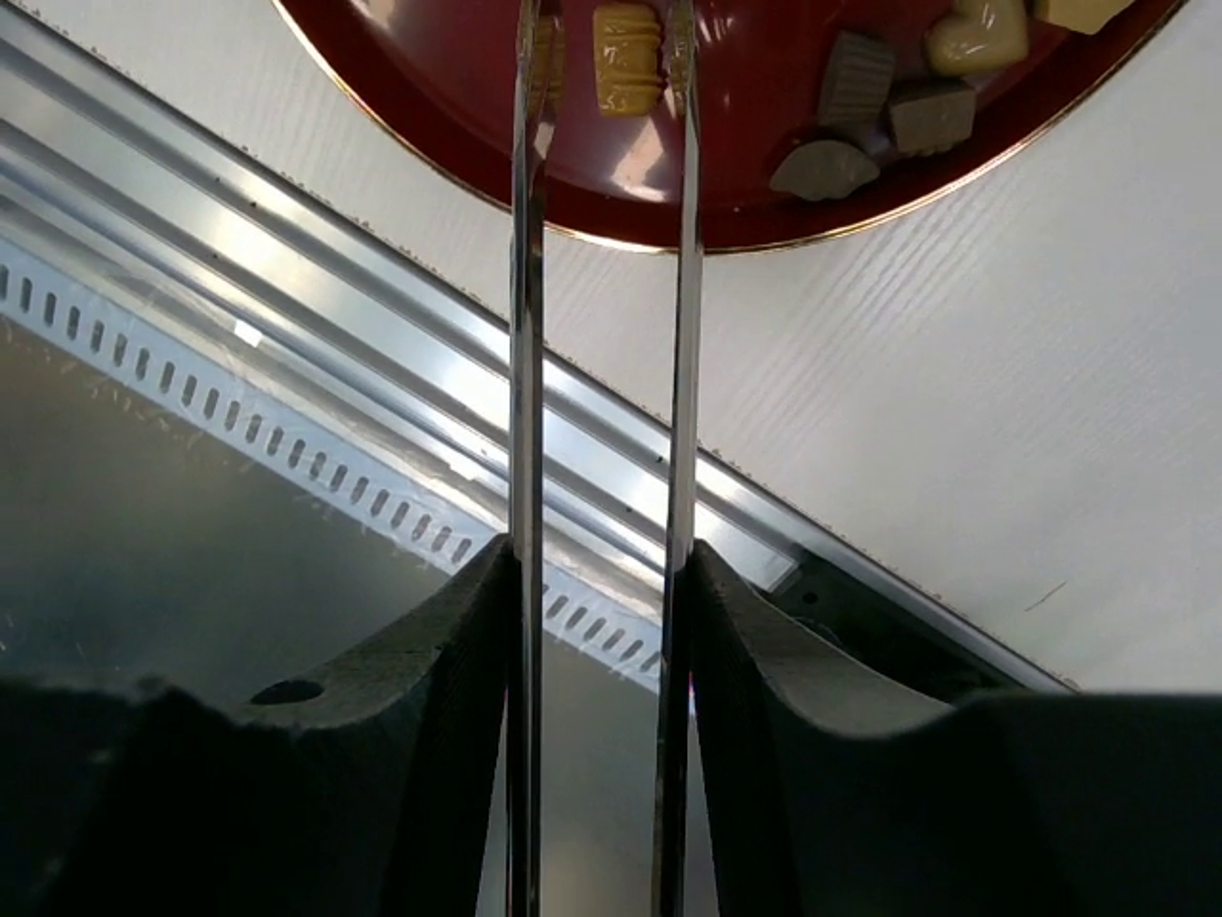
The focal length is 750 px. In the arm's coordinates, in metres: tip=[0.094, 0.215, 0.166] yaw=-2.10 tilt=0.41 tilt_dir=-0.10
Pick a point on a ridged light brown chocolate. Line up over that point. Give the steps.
Ridged light brown chocolate: at (625, 54)
Going straight down, the gripper lands at: (680, 309)
Gap right in the image ≈ -0.018 m
Gap up in the image ≈ 0.086 m
Image right, in the arm's axes = (cos(yaw), sin(yaw)) = (cos(-2.10), sin(-2.10)) = (-0.505, -0.863)
Image up, in the arm's axes = (-sin(yaw), cos(yaw)) = (0.863, -0.505)
Move = gap right * image right + gap up * image up = -0.018 * (-0.505, -0.863) + 0.086 * (0.863, -0.505) = (0.083, -0.028) m
New position = tip + move = (0.094, 0.215) + (0.083, -0.028) = (0.177, 0.187) m
Distance to move = sqrt(0.083^2 + (-0.028)^2) = 0.088 m
Lined up before the move (within 0.02 m)? 0.088 >= 0.02, so no
